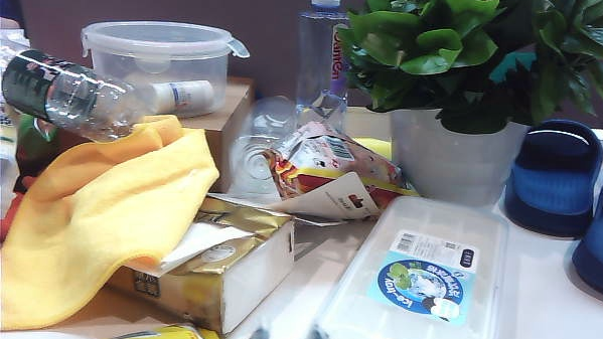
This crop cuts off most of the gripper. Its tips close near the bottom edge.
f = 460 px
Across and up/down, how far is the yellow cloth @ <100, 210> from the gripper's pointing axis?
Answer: You'd move 18.4 cm left and 15.3 cm down.
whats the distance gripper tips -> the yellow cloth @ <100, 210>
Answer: 33.6 cm from the fingertips.
